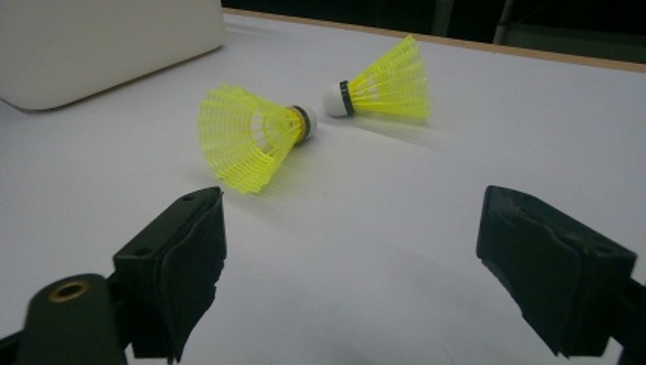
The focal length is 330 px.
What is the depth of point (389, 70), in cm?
24.7
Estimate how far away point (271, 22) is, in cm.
52.2
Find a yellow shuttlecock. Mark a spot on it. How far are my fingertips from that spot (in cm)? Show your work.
Where the fingertips would meet: pixel (348, 207), depth ≈ 11.2 cm
Yellow shuttlecock: pixel (238, 160), depth ≈ 22.2 cm
Ahead = object depth - fingertip depth = 22.2 - 11.2 = 11.0 cm
Right of the fingertips ≈ -6.5 cm
Down from the fingertips ≈ -2.4 cm
Straight-line distance = sqrt(ahead^2 + right^2 + down^2) = sqrt(11.0^2 + (-6.5)^2 + (-2.4)^2) = 13.0 cm
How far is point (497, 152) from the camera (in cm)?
23.2
